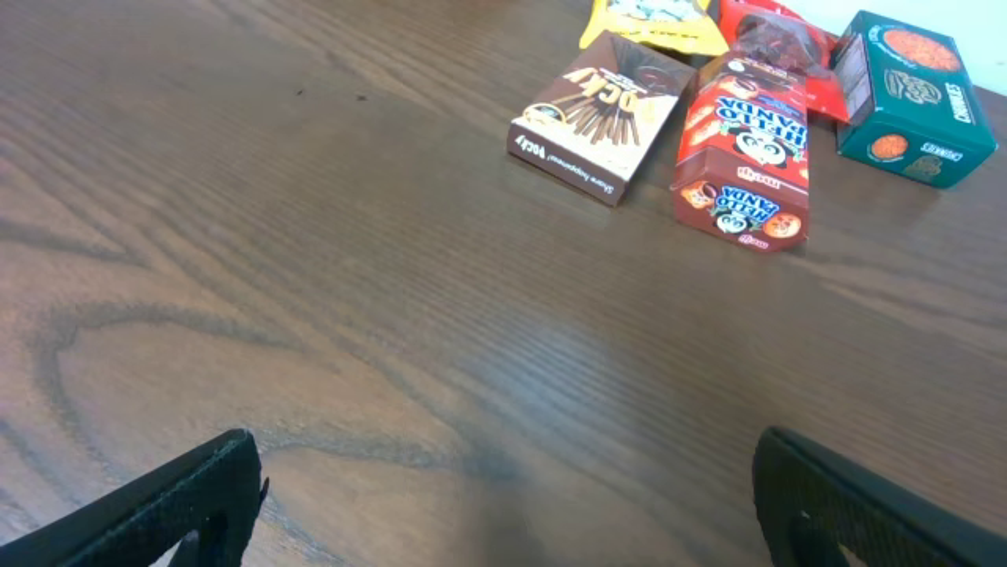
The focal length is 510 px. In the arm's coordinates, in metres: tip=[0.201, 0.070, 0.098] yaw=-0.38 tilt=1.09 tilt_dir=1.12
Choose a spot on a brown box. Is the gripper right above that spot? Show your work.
Brown box: at (582, 134)
Spot straight below the gripper: below the image
Error right in the image ≈ 0.057 m
Error up in the image ≈ 0.216 m
Image right, in the arm's axes = (cos(yaw), sin(yaw)) = (cos(-0.38), sin(-0.38)) = (0.929, -0.371)
Image up, in the arm's axes = (-sin(yaw), cos(yaw)) = (0.371, 0.929)
Move = error right × image right + error up × image up = 0.057 × (0.929, -0.371) + 0.216 × (0.371, 0.929) = (0.133, 0.180) m
Target = tip + move = (0.201, 0.070) + (0.133, 0.180) = (0.334, 0.250) m
Distance to move = √(0.133² + 0.180²) = 0.224 m
Lined up (within 0.02 m)? 0.224 ≥ 0.02, so no
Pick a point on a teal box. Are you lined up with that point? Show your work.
Teal box: at (918, 133)
Spot straight below the gripper: below the image
Error right in the image ≈ 0.288 m
Error up in the image ≈ 0.256 m
Image right, in the arm's axes = (cos(yaw), sin(yaw)) = (cos(-0.38), sin(-0.38)) = (0.929, -0.371)
Image up, in the arm's axes = (-sin(yaw), cos(yaw)) = (0.371, 0.929)
Move = error right × image right + error up × image up = 0.288 × (0.929, -0.371) + 0.256 × (0.371, 0.929) = (0.363, 0.131) m
Target = tip + move = (0.201, 0.070) + (0.363, 0.131) = (0.564, 0.201) m
Distance to move = √(0.363² + 0.131²) = 0.386 m
Lined up (within 0.02 m)? 0.386 ≥ 0.02, so no
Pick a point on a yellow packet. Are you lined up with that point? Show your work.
Yellow packet: at (669, 24)
Spot straight below the gripper: below the image
Error right in the image ≈ 0.139 m
Error up in the image ≈ 0.369 m
Image right, in the arm's axes = (cos(yaw), sin(yaw)) = (cos(-0.38), sin(-0.38)) = (0.929, -0.371)
Image up, in the arm's axes = (-sin(yaw), cos(yaw)) = (0.371, 0.929)
Move = error right × image right + error up × image up = 0.139 × (0.929, -0.371) + 0.369 × (0.371, 0.929) = (0.266, 0.291) m
Target = tip + move = (0.201, 0.070) + (0.266, 0.291) = (0.467, 0.361) m
Distance to move = √(0.266² + 0.291²) = 0.394 m
Lined up (within 0.02 m)? 0.394 ≥ 0.02, so no
